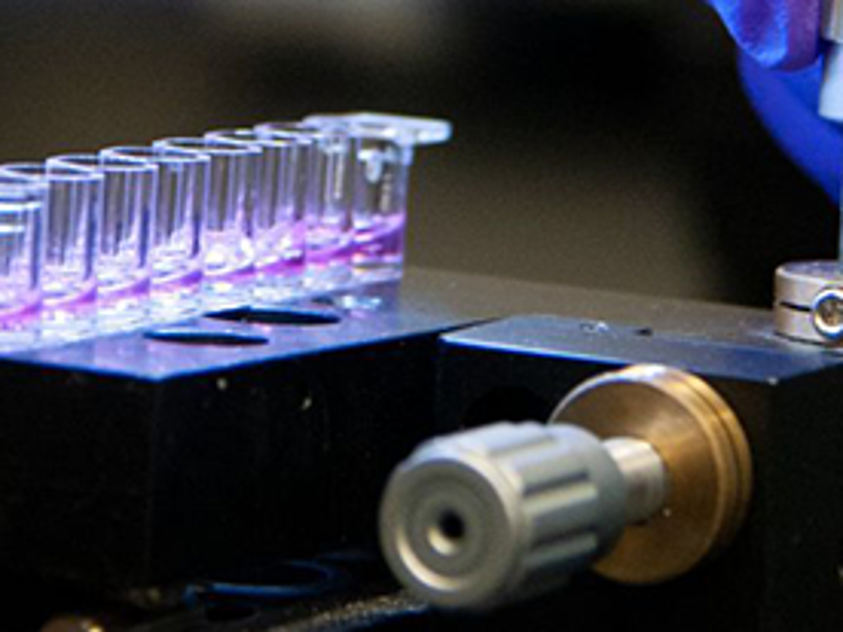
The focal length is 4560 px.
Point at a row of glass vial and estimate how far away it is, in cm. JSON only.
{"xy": [166, 230], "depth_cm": 31.8}
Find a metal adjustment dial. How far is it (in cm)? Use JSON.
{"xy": [572, 493], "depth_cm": 26.7}
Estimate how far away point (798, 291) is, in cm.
31.1
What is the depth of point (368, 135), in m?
0.332
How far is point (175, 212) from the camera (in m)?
0.318
